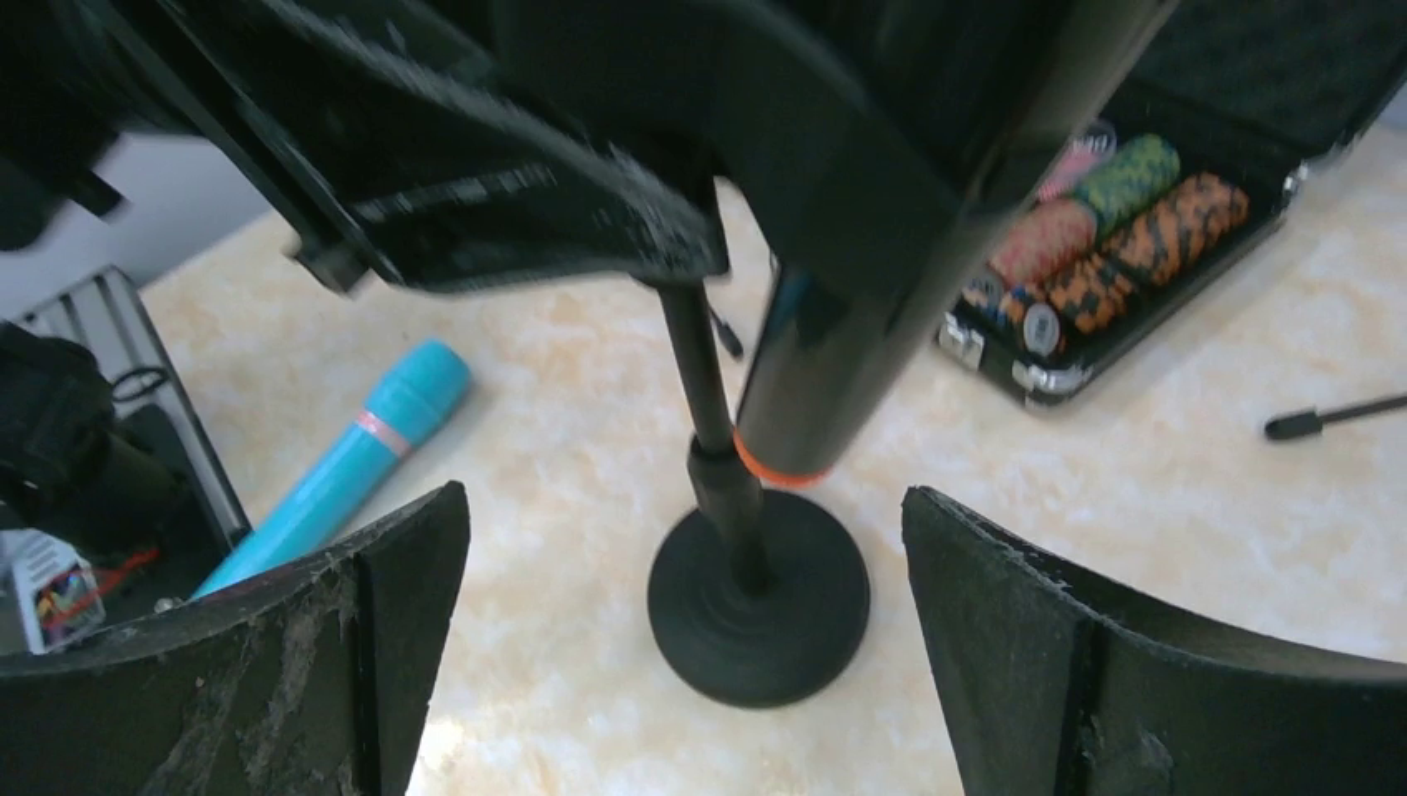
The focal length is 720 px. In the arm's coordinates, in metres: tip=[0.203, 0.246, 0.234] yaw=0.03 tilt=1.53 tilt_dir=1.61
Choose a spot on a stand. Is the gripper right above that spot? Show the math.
Stand: at (759, 581)
Where the gripper would land: (776, 746)
Error right in the picture ≈ -0.001 m
Error up in the picture ≈ 0.066 m
Picture right, in the arm's axes = (cos(yaw), sin(yaw)) = (cos(0.03), sin(0.03)) = (1.000, 0.030)
Picture up, in the arm's axes = (-sin(yaw), cos(yaw)) = (-0.030, 1.000)
Move = error right * picture right + error up * picture up = -0.001 * (1.000, 0.030) + 0.066 * (-0.030, 1.000) = (-0.003, 0.066) m
Target = tip + move = (0.203, 0.246) + (-0.003, 0.066) = (0.200, 0.312) m
Distance to move = sqrt((-0.003)^2 + 0.066^2) = 0.066 m
Lined up (within 0.02 m)? 0.066 >= 0.02, so no
